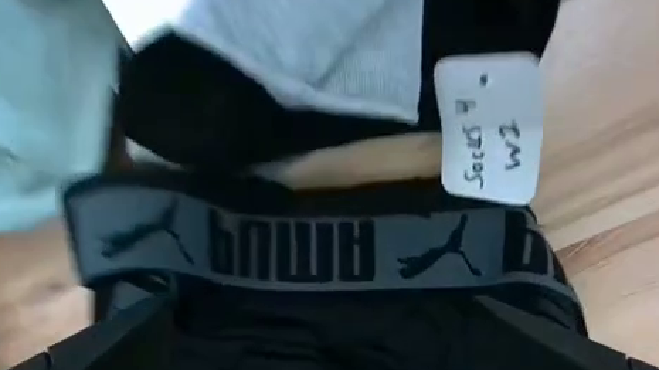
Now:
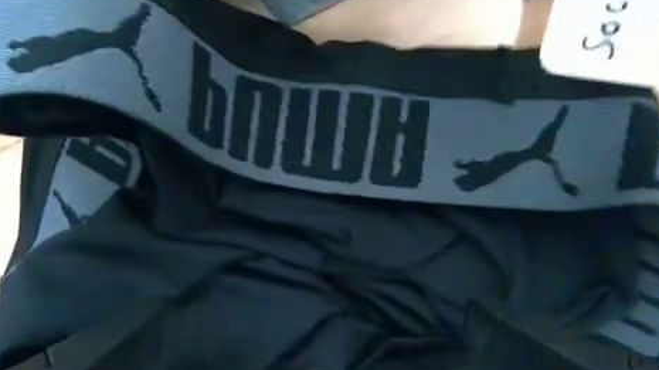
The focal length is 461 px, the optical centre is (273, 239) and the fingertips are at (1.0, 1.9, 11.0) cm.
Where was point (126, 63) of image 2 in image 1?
[168, 238]
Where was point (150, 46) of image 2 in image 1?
[182, 221]
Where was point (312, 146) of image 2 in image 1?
[296, 261]
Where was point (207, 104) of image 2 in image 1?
[221, 246]
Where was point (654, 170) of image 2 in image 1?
[521, 258]
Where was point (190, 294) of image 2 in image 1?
out of view
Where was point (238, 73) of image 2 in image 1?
[239, 218]
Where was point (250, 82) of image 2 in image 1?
[247, 224]
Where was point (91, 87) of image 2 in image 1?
[149, 259]
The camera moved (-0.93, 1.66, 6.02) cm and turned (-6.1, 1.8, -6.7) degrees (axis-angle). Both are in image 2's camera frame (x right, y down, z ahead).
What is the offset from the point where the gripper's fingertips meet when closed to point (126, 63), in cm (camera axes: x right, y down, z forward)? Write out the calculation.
In image 1: (168, 238)
Lens distortion: small
Without the rotation = (168, 238) rotated by (6.1, -1.8, 6.7) degrees = (156, 175)
Disparity in y = 175 - 63 = 112 px
Pixels from centre = 175 - 239 = -64 px
Depth = (focal length · move down - pixels from centre · move ahead) / disparity = (461 · 1.66 - (-64) · 6.02) / 112 = (765.26 - (-385.28)) / 112 = 1150.54 / 112 = 10.3 cm
Right of the camera = (x - centre x) · depth / focal length = (126 - 273) · 10.3 / 461 = -3.3 cm
Down from the camera = (y - centre y) · depth / focal length = (63 - 239) · 10.3 / 461 = -3.9 cm
Offset = (right, down, depth) - fingertips = (-3.3, -3.9, 10.3) - (1.0, 1.9, 11.0) = (-4.3, -5.8, -0.7) cm
Would closing now pinch that exact spot? no
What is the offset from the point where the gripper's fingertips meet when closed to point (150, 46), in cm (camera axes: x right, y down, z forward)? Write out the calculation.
In image 1: (182, 221)
Lens distortion: small
Without the rotation = (182, 221) rotated by (6.1, -1.8, 6.7) degrees = (171, 160)
Disparity in y = 160 - 46 = 114 px
Pixels from centre = 160 - 239 = -79 px
Depth = (focal length · move down - pixels from centre · move ahead) / disparity = (461 · 1.66 - (-79) · 6.02) / 114 = (765.26 - (-475.58)) / 114 = 1240.84 / 114 = 10.9 cm
Right of the camera = (x - centre x) · depth / focal length = (150 - 273) · 10.9 / 461 = -2.9 cm
Down from the camera = (y - centre y) · depth / focal length = (46 - 239) · 10.9 / 461 = -4.6 cm
Offset = (right, down, depth) - fingertips = (-2.9, -4.6, 10.9) - (1.0, 1.9, 11.0) = (-3.9, -6.5, -0.1) cm
Would closing now pinch that exact spot? no
